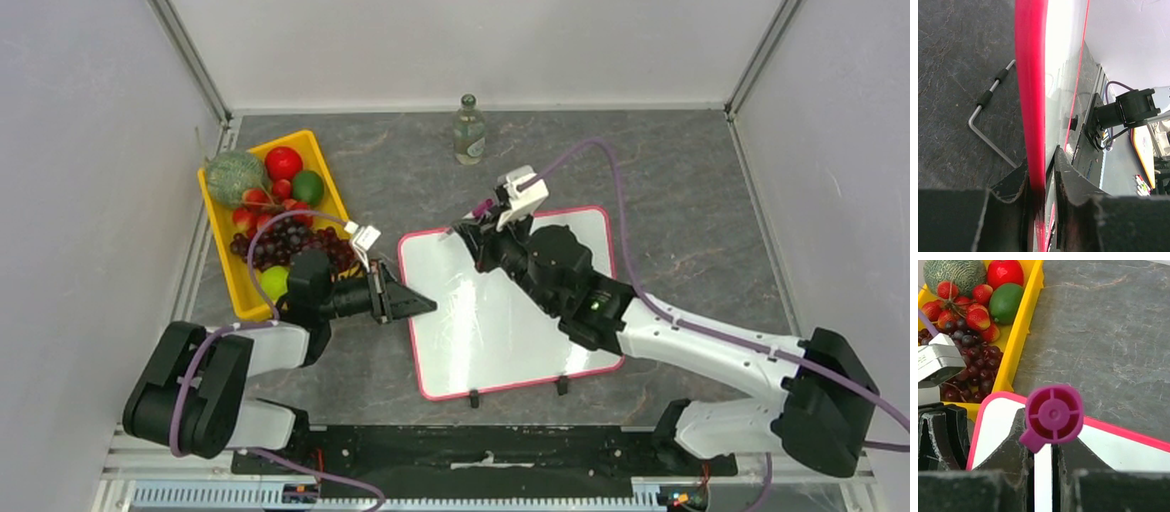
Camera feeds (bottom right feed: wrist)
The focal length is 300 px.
From this vantage point, how far off is the magenta marker at pixel <1053, 414>?
=> 9 cm
Do you know how wide the magenta marker at pixel <1053, 414> is?
=> 2 cm
